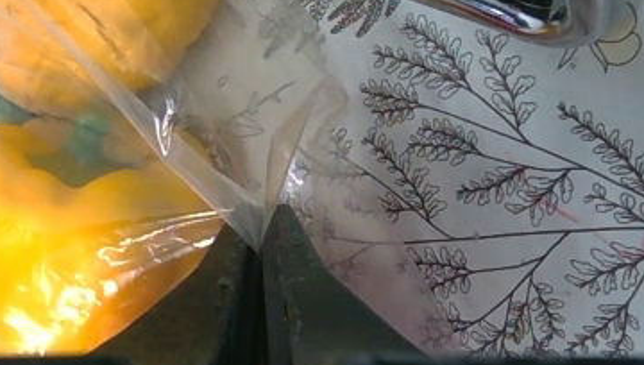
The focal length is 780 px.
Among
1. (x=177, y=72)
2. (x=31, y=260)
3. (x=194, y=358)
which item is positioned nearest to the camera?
(x=194, y=358)

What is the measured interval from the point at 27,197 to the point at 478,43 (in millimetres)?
101

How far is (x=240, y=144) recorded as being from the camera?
0.592 feet

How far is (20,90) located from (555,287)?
12.5 cm

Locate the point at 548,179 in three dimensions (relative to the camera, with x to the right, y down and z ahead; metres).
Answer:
(0.049, -0.001, 0.171)

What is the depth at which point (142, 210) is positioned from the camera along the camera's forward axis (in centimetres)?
14.6

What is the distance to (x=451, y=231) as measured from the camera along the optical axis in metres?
0.186

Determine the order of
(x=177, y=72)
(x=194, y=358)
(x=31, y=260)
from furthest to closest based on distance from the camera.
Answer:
(x=177, y=72), (x=31, y=260), (x=194, y=358)

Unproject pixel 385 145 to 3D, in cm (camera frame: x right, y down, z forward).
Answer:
(1.5, -0.9, 19.1)

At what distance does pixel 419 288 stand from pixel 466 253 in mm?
16

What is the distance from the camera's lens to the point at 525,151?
17.3 centimetres

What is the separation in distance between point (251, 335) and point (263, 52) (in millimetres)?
119

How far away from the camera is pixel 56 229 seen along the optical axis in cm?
14.3

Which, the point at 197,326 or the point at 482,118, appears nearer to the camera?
the point at 197,326

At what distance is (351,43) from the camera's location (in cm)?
19.1

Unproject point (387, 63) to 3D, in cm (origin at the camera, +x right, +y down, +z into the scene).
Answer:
(1.5, -2.9, 18.7)

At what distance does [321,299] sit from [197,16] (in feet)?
0.326

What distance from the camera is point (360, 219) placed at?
199 mm

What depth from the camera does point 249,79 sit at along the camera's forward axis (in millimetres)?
190

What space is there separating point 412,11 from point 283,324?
0.355 feet

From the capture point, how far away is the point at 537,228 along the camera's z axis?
6.88 inches

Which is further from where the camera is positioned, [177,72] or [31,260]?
[177,72]

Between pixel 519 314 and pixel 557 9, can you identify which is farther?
pixel 519 314
